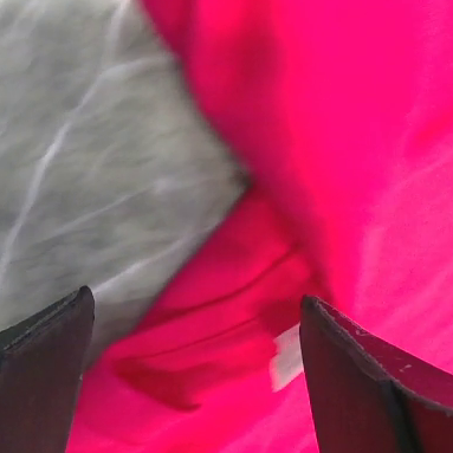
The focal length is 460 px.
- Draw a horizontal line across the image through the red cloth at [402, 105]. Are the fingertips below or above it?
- below
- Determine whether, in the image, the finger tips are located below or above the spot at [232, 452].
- above
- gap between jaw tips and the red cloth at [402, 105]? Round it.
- about 16 cm
